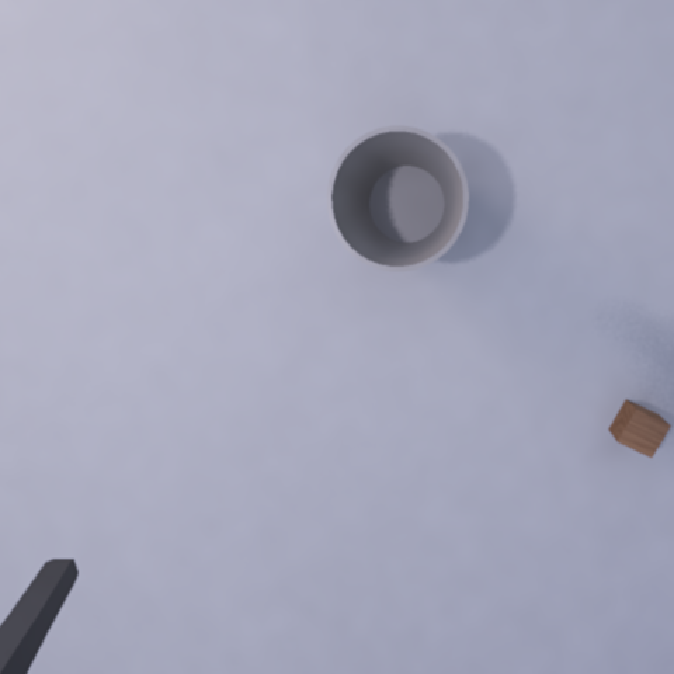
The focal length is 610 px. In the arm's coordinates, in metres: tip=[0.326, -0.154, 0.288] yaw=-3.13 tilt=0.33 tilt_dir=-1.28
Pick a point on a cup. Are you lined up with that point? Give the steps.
Cup: pixel (398, 198)
Spot straight below the gripper: (440, 305)
Offset right in the image ≈ -0.032 m
Offset up in the image ≈ 0.077 m
Image right, in the arm's axes = (cos(yaw), sin(yaw)) = (cos(-3.13), sin(-3.13)) = (-1.000, -0.012)
Image up, in the arm's axes = (-sin(yaw), cos(yaw)) = (0.012, -1.000)
Move = offset right * image right + offset up * image up = -0.032 * (-1.000, -0.012) + 0.077 * (0.012, -1.000) = (0.033, -0.077) m
Goal = tip + move = (0.326, -0.154) + (0.033, -0.077) = (0.359, -0.231) m
Distance to move = sqrt(0.033^2 + (-0.077)^2) = 0.084 m
Lined up (within 0.02 m)? 0.084 >= 0.02, so no
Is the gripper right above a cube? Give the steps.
Cube: pixel (639, 428)
Spot straight below the gripper: (440, 305)
Offset right in the image ≈ 0.142 m
Offset up in the image ≈ -0.081 m
Image right, in the arm's axes = (cos(yaw), sin(yaw)) = (cos(-3.13), sin(-3.13)) = (-1.000, -0.012)
Image up, in the arm's axes = (-sin(yaw), cos(yaw)) = (0.012, -1.000)
Move = offset right * image right + offset up * image up = 0.142 * (-1.000, -0.012) + (-0.081) * (0.012, -1.000) = (-0.143, 0.079) m
Goal = tip + move = (0.326, -0.154) + (-0.143, 0.079) = (0.183, -0.075) m
Distance to move = sqrt((-0.143)^2 + 0.079^2) = 0.163 m
Lined up (within 0.02 m)? 0.163 >= 0.02, so no
